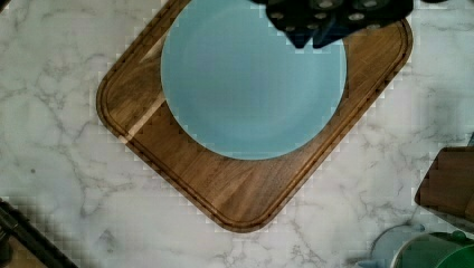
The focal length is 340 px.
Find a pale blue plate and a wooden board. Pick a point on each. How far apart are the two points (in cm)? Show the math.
Pale blue plate: pixel (254, 89), depth ≈ 48.1 cm
Wooden board: pixel (240, 190), depth ≈ 48.2 cm
Offset across the image ≈ 14.2 cm
Depth offset = 48.2 - 48.1 = 0.1 cm
Distance = sqrt(offset across the image^2 + depth offset^2) = sqrt(14.2^2 + 0.1^2) = 14.2 cm
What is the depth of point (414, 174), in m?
0.48
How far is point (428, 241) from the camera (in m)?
0.36
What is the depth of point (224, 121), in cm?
47.7
